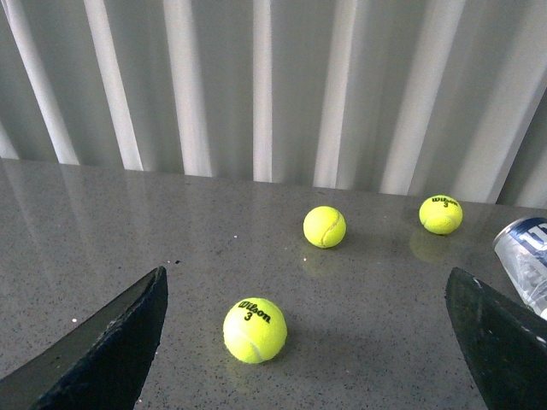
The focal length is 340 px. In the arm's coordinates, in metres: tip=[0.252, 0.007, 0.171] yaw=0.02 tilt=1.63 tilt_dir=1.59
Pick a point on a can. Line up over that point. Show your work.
Can: at (519, 245)
Spot straight below the gripper: below the picture
Gap right in the picture ~ 0.299 m
Gap up in the picture ~ 0.268 m
Picture right, in the arm's axes = (cos(yaw), sin(yaw)) = (cos(0.02), sin(0.02)) = (1.000, 0.020)
Picture up, in the arm's axes = (-sin(yaw), cos(yaw)) = (-0.020, 1.000)
Move = gap right * picture right + gap up * picture up = 0.299 * (1.000, 0.020) + 0.268 * (-0.020, 1.000) = (0.294, 0.274) m
Goal = tip + move = (0.252, 0.007) + (0.294, 0.274) = (0.546, 0.281) m
Length of the move = sqrt(0.294**2 + 0.274**2) = 0.402 m
Lined up already (within 0.02 m)? 0.402 >= 0.02, so no
